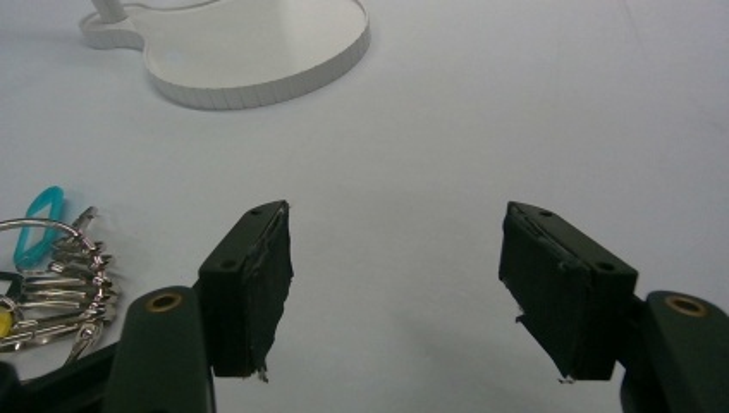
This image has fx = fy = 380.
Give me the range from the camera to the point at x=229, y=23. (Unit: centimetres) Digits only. 29.7
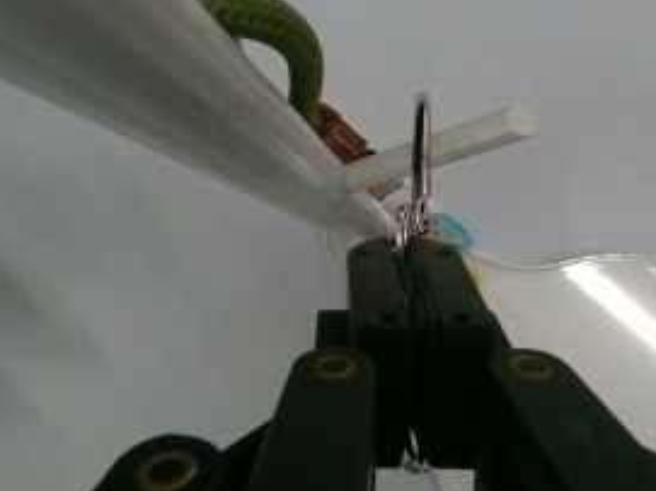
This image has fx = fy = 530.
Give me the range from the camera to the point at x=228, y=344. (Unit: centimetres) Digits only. 29.2
